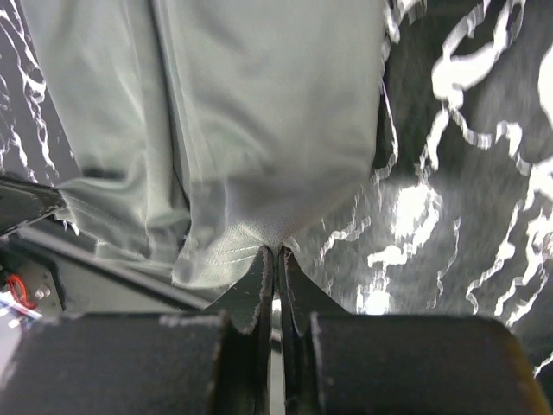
The depth of the spot at pixel [193, 28] is 7.0 in.
Of the spot at pixel [42, 81] and the spot at pixel [207, 110], the shallower in depth is the spot at pixel [207, 110].
Comparing the spot at pixel [450, 181] with the spot at pixel [73, 153], the nearer to the camera is the spot at pixel [450, 181].
